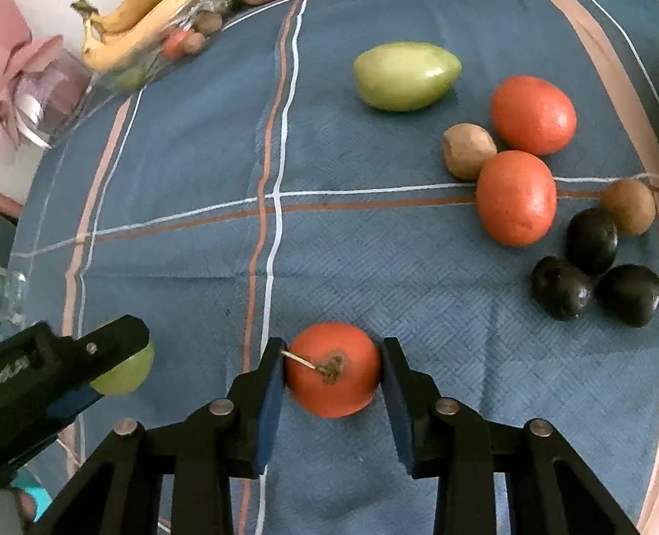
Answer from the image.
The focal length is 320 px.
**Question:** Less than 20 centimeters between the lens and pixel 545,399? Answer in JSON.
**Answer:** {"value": true}

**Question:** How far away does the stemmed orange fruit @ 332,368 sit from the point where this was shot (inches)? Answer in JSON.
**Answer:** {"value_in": 4.0}

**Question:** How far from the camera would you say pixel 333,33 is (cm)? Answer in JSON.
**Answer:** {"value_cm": 18.3}

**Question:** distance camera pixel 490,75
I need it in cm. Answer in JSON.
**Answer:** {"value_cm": 13.4}

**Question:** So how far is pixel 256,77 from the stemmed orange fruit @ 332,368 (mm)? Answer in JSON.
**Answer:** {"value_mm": 203}

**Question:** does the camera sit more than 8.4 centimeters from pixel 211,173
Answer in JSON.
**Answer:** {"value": true}

